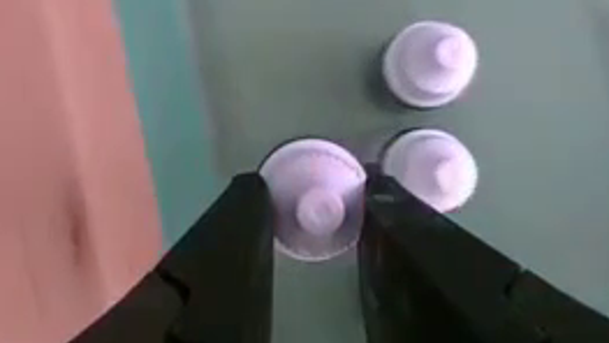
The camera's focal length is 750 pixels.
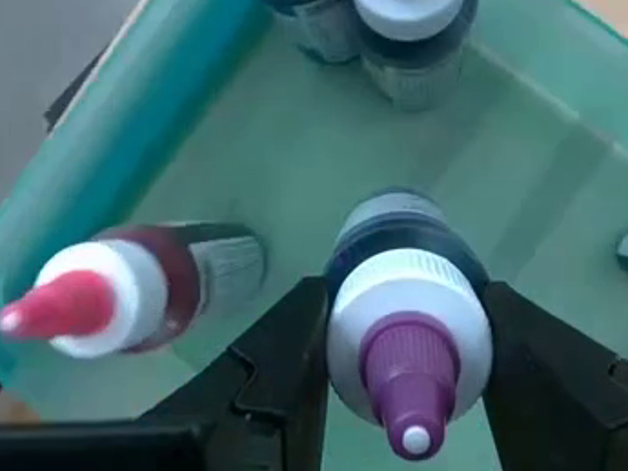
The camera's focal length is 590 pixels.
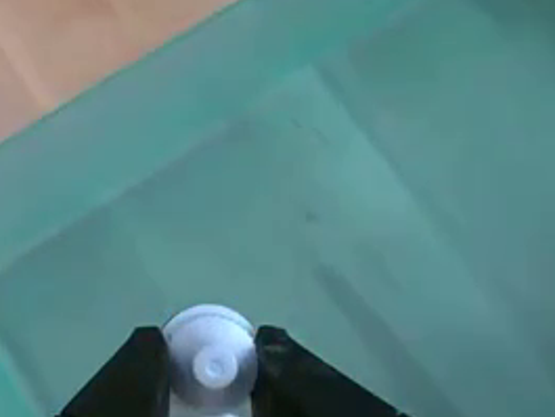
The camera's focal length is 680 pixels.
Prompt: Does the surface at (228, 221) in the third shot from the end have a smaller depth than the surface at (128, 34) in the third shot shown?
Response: Yes

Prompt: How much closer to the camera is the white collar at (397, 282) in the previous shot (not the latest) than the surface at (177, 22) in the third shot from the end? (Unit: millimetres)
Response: 95 millimetres

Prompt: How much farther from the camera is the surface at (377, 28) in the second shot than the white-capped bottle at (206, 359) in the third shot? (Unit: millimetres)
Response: 36 millimetres

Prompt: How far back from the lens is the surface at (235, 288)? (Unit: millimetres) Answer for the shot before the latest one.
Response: 200 millimetres

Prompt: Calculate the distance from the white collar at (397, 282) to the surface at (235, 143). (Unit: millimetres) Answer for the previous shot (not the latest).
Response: 159 millimetres

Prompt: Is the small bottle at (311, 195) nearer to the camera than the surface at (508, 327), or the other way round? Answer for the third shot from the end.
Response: The surface at (508, 327)

